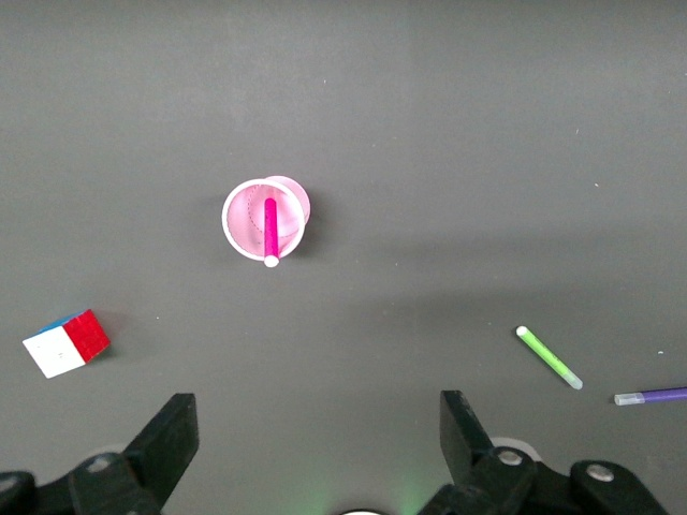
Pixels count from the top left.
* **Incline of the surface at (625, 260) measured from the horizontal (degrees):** 0 degrees
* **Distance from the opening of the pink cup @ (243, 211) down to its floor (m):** 0.092 m
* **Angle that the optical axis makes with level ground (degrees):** 75 degrees
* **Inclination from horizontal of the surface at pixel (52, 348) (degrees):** 2 degrees
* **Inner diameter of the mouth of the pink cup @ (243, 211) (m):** 0.083 m
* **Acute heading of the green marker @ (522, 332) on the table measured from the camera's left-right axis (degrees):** 43 degrees
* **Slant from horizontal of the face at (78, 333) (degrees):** 88 degrees
